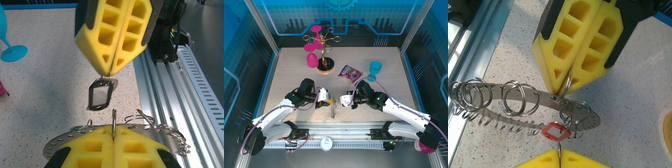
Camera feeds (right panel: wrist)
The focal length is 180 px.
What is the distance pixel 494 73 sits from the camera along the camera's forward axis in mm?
291

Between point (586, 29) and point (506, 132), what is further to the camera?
point (506, 132)

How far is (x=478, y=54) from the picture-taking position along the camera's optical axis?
0.30m

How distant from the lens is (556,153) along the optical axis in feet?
0.27

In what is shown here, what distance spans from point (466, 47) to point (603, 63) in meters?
0.26

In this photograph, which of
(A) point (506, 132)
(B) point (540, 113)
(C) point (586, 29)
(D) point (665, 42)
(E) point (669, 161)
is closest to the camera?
(C) point (586, 29)

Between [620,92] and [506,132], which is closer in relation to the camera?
[506,132]

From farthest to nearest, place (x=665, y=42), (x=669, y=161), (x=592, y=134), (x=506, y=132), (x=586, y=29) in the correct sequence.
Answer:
(x=665, y=42) → (x=669, y=161) → (x=592, y=134) → (x=506, y=132) → (x=586, y=29)

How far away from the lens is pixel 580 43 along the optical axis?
10.5 cm

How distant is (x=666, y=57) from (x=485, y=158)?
57.1cm

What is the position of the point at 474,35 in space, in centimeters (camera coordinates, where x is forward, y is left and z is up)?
(30.9, 15.1, 8.5)

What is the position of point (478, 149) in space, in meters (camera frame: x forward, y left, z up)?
(0.233, 0.112, -0.090)

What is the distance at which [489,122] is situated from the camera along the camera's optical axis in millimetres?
254

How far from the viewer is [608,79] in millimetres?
402

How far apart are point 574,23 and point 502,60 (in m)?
0.23

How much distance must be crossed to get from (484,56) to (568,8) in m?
0.24

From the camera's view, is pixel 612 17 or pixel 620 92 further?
pixel 620 92

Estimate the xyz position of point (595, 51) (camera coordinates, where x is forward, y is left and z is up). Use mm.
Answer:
(109, -21, 20)

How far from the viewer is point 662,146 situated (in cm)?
38.3

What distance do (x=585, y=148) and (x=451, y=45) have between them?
0.28 meters

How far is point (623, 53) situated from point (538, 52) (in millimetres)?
405

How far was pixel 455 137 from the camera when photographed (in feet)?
0.75

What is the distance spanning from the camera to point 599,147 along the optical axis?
314 millimetres
